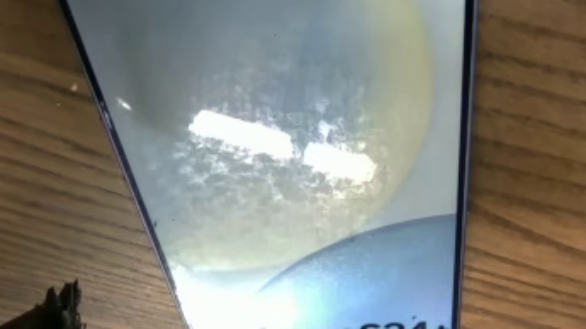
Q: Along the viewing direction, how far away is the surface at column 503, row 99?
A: It's roughly 11.6 centimeters from the lens.
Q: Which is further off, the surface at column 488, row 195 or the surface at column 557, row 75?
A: I think the surface at column 488, row 195.
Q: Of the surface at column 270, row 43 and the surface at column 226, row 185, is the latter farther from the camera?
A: yep
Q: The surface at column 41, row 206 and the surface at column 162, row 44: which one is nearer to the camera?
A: Should be the surface at column 162, row 44.
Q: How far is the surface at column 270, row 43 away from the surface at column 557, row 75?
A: 6.1 centimeters
